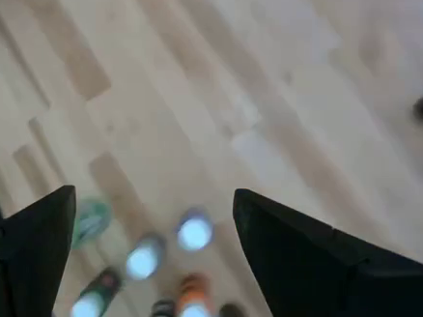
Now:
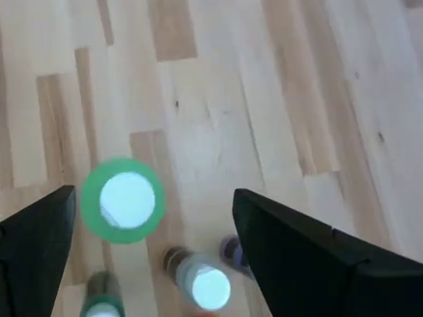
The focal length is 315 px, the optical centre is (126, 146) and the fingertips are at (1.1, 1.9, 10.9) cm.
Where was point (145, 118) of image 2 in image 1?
[92, 148]
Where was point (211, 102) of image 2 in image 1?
[137, 114]
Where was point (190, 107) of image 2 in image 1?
[122, 126]
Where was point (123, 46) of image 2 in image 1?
[58, 104]
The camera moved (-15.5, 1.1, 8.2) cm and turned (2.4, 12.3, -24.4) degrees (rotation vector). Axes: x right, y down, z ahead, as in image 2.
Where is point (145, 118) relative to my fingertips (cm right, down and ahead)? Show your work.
Same point in image 1: (92, 148)
Lens distortion: small
Without the rotation = (92, 148) rotated by (-2.4, -12.3, 24.4) degrees = (22, 132)
Disparity in x = 22 − 145 = -123 px
Pixels from centre = 22 − 126 = -104 px
Depth = (focal length × move right − pixels from centre × move ahead) ÷ disparity = (315 × (-15.5) − (-104) × 8.2) ÷ (-123) = (-4882.5 − (-852.8)) ÷ (-123) = -4029.7 ÷ (-123) = 32.8 cm
Right of the camera = (x − centre x) × depth ÷ focal length = (145 − 126) × 32.8 ÷ 315 = 2.0 cm
Down from the camera = (y − centre y) × depth ÷ focal length = (118 − 146) × 32.8 ÷ 315 = -2.9 cm
From the fingertips = (right, down, depth) − fingertips = (2.0, -2.9, 32.8) − (1.1, 1.9, 10.9) = (0.9, -4.8, 21.9) cm
Is that point where the fingertips would close? no
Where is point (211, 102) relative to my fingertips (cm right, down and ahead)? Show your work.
Same point in image 1: (137, 114)
Lens distortion: small
Without the rotation = (137, 114) rotated by (-2.4, -12.3, 24.4) degrees = (81, 120)
Disparity in x = 81 − 211 = -130 px
Pixels from centre = 81 − 126 = -45 px
Depth = (focal length × move right − pixels from centre × move ahead) ÷ disparity = (315 × (-15.5) − (-45) × 8.2) ÷ (-130) = (-4882.5 − (-369)) ÷ (-130) = -4513.5 ÷ (-130) = 34.7 cm
Right of the camera = (x − centre x) × depth ÷ focal length = (211 − 126) × 34.7 ÷ 315 = 9.4 cm
Down from the camera = (y − centre y) × depth ÷ focal length = (102 − 146) × 34.7 ÷ 315 = -4.8 cm
From the fingertips = (right, down, depth) − fingertips = (9.4, -4.8, 34.7) − (1.1, 1.9, 10.9) = (8.3, -6.7, 23.8) cm
Is that point where the fingertips would close? no
